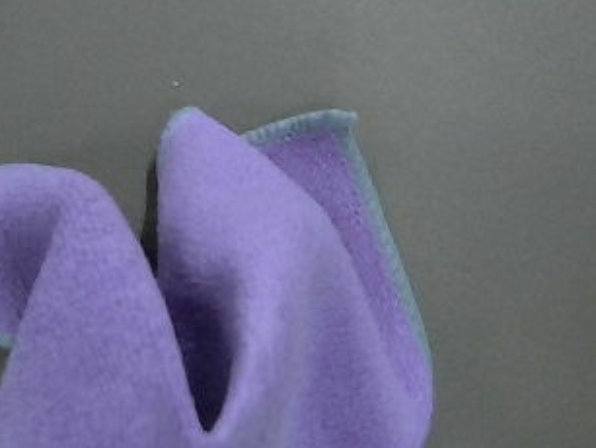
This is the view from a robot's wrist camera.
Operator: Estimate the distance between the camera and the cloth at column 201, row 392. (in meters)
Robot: ~0.218 m.
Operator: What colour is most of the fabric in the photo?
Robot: Most of the fabric is purple.
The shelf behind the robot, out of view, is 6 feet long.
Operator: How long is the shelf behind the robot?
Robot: The shelf behind the robot is 6 feet long.
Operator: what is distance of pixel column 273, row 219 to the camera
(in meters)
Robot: ~0.217 m.
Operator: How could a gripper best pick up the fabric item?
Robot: It could gently pinch one of the raised folds and lift slowly.
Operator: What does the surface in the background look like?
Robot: It is a plain, smooth-looking grey surface.
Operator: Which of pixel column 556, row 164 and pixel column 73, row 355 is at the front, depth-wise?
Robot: Pixel column 73, row 355.
